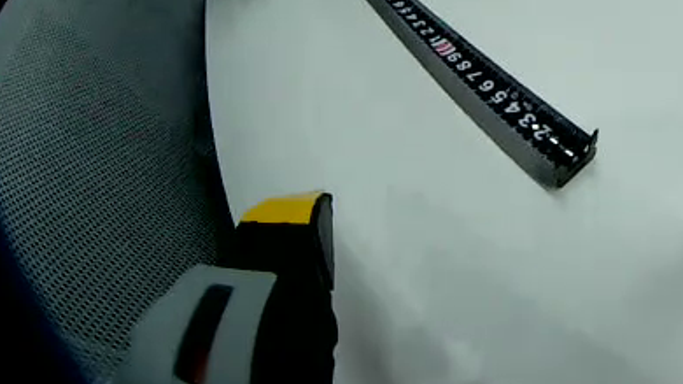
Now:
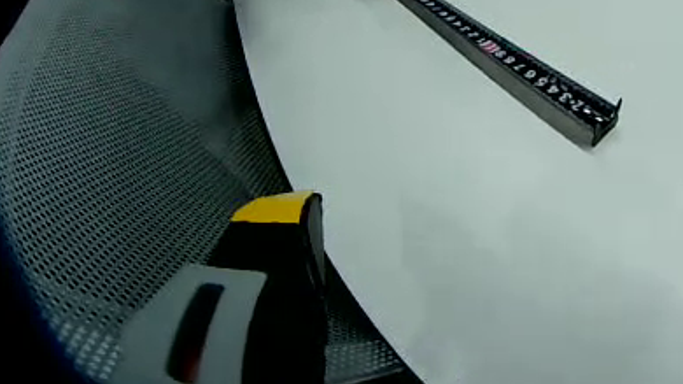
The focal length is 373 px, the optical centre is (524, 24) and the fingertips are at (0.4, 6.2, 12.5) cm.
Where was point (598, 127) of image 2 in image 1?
[567, 164]
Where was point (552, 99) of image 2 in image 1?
[509, 122]
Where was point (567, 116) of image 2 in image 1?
[528, 147]
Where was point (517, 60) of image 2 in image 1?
[473, 66]
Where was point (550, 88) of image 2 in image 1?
[510, 106]
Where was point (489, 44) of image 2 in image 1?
[443, 44]
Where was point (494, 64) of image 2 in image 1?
[447, 69]
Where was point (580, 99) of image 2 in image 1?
[546, 123]
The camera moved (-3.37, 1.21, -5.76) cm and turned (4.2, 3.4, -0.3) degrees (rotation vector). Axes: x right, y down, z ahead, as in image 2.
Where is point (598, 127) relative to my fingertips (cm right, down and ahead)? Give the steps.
Same point in image 1: (567, 164)
Lens distortion: small
With the camera's turn undone = (567, 164) rotated by (-4.2, -3.4, 0.3) degrees = (545, 196)
Parallax in y = 196 - 127 = 69 px
Pixels from centre = 196 - 24 = 172 px
Depth = (focal length * move down - pixels from centre * move ahead) / parallax = (373 * 1.21 - 172 * (-5.76)) / 69 = (451.33 - (-990.72)) / 69 = 1442.05 / 69 = 20.9 cm
Right of the camera ~ 4.3 cm
Down from the camera ~ 6.0 cm
Offset = (right, down, depth) - fingertips = (4.3, 6.0, 20.9) - (0.4, 6.2, 12.5) = (3.9, -0.2, 8.4) cm
Is that point where the fingertips would close? no
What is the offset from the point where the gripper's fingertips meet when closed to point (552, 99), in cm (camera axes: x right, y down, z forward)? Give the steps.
Same point in image 1: (509, 122)
Lens distortion: small
With the camera's turn undone = (509, 122) rotated by (-4.2, -3.4, 0.3) degrees = (486, 152)
Parallax in x = 486 - 552 = -66 px
Pixels from centre = 486 - 524 = -38 px
Depth = (focal length * move right - pixels from centre * move ahead) / parallax = (373 * (-3.37) - (-38) * (-5.76)) / (-66) = (-1257.01 - 218.88) / (-66) = -1475.89 / (-66) = 22.4 cm
Right of the camera = (x - centre x) * depth / focal length = (552 - 524) * 22.4 / 373 = 1.7 cm
Down from the camera = (y - centre y) * depth / focal length = (99 - 24) * 22.4 / 373 = 4.5 cm
Offset = (right, down, depth) - fingertips = (1.7, 4.5, 22.4) - (0.4, 6.2, 12.5) = (1.3, -1.7, 9.9) cm
Is that point where the fingertips would close? no
